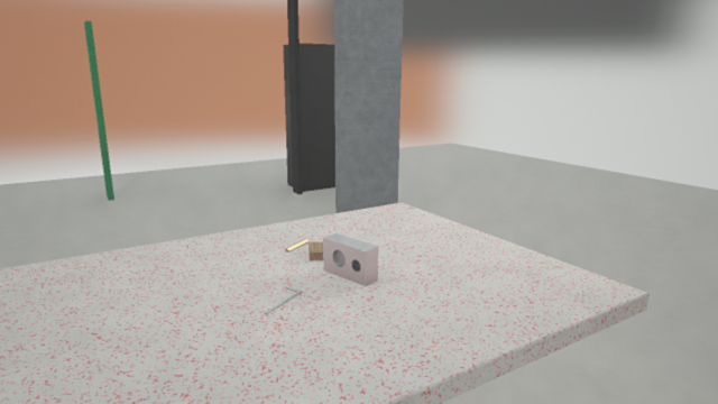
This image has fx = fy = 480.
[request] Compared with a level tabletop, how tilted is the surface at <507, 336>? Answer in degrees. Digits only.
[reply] 0
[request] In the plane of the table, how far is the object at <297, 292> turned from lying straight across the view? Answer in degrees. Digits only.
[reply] 60
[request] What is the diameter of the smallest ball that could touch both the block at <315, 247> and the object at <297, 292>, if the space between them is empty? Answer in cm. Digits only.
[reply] 11.0
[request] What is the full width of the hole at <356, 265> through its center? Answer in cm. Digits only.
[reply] 2.0
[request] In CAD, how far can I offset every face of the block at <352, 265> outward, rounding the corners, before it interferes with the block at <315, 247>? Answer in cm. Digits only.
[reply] 2.9
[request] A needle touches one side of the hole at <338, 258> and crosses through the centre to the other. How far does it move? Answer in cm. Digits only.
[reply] 2.9
